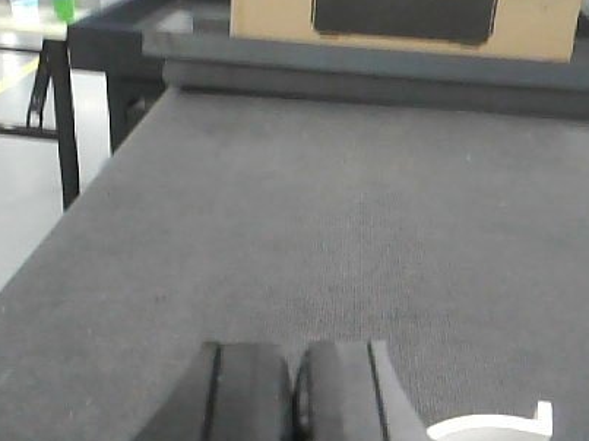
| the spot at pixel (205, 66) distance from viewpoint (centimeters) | 100.0 |
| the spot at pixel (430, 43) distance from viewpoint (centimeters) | 98.3 |
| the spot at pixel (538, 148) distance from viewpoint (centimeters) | 89.1 |
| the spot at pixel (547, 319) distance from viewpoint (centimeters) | 57.6 |
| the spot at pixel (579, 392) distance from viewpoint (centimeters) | 50.3 |
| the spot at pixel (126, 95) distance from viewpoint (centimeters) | 153.4 |
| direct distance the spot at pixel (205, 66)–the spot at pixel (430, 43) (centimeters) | 31.0 |
